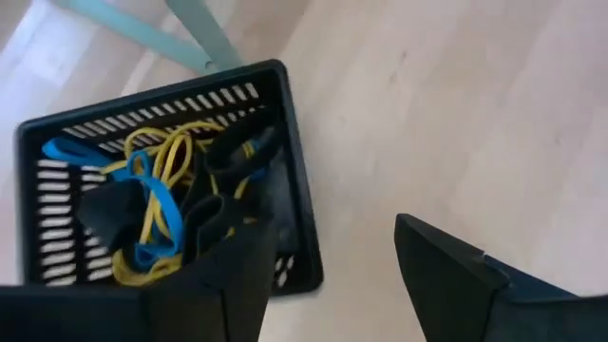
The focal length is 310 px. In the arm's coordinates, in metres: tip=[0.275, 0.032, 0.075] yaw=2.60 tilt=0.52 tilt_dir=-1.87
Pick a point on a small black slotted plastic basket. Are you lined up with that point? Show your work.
Small black slotted plastic basket: at (66, 259)
Spot straight below the gripper: (342, 225)
Error right in the image ≈ -0.158 m
Error up in the image ≈ -0.020 m
Image right, in the arm's axes = (cos(yaw), sin(yaw)) = (cos(2.60), sin(2.60)) = (-0.857, 0.516)
Image up, in the arm's axes = (-sin(yaw), cos(yaw)) = (-0.516, -0.857)
Move = error right × image right + error up × image up = -0.158 × (-0.857, 0.516) + (-0.020) × (-0.516, -0.857) = (0.146, -0.064) m
New position = tip + move = (0.275, 0.032) + (0.146, -0.064) = (0.421, -0.032) m
Distance to move = √(0.146² + (-0.064)²) = 0.159 m
Lined up (within 0.02 m)? 0.159 ≥ 0.02, so no
